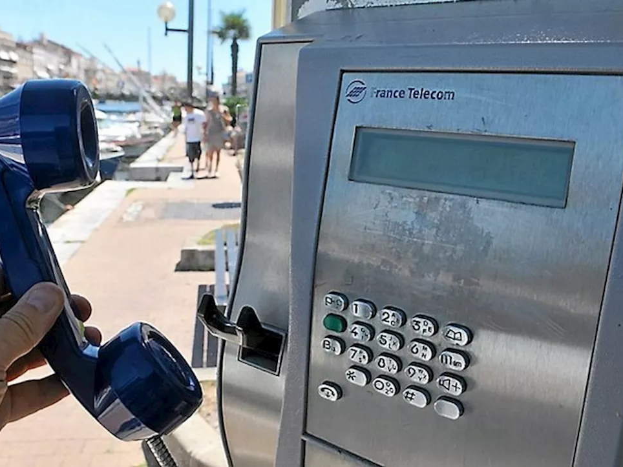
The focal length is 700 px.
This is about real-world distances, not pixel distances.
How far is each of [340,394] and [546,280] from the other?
0.96 feet

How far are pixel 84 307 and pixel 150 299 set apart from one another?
3.81m

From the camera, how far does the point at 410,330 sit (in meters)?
0.78

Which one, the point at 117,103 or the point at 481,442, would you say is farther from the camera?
the point at 117,103

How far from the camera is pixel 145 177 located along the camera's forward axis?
12060 mm

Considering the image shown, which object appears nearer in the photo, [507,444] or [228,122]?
[507,444]

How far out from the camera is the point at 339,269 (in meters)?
0.84

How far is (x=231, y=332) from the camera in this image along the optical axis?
0.98 m

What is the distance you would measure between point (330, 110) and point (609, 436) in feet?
1.49

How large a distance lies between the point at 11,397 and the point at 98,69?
21057mm

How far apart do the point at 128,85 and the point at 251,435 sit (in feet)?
87.4

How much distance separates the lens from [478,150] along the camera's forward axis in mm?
739

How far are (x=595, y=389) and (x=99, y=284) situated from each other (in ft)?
16.0

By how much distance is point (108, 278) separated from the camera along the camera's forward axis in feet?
17.5

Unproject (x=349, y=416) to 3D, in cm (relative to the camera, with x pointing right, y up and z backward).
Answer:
(5, -22, -85)

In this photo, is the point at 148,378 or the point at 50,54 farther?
the point at 50,54

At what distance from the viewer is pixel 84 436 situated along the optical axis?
295cm

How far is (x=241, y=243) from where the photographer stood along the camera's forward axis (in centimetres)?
105

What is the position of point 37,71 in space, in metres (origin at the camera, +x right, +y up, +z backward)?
(-6.28, 3.72, -15.91)

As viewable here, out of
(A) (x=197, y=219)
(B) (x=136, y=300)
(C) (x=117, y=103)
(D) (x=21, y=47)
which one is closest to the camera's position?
(B) (x=136, y=300)

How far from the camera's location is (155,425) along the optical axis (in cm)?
95

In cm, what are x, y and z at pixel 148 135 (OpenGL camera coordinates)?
(-504, 305, -2167)

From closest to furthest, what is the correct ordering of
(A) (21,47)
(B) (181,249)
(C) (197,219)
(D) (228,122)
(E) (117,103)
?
(B) (181,249), (C) (197,219), (D) (228,122), (A) (21,47), (E) (117,103)
